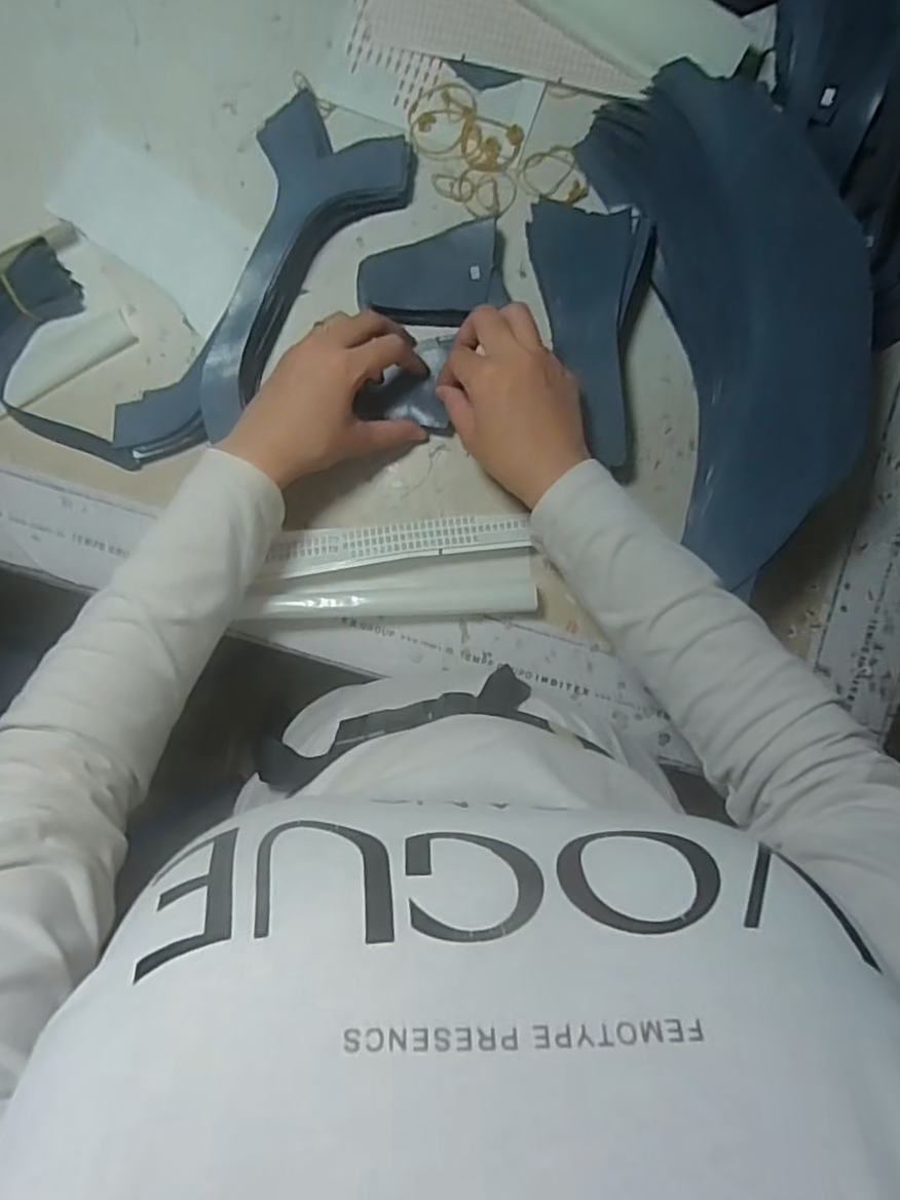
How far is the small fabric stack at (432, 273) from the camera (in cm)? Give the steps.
Opposite edges: (358, 306), (502, 256)
Physical span: about 10.3 cm
Span in the image = sqrt((502 - 358)^2 + (306 - 256)^2) = 152 px
Focal length: about 680 px
Distance from the camera = focal length * physical span / span in the image = 680 * 10.3 / 152 = 46.1 cm
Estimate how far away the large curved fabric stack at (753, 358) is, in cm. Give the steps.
Opposite edges: (667, 65), (795, 531)
Physical span: about 30.6 cm
Span in the image = sqrt((795 - 667)^2 + (531 - 65)^2) = 483 px
Distance from the camera = focal length * physical span / span in the image = 680 * 30.6 / 483 = 43.1 cm
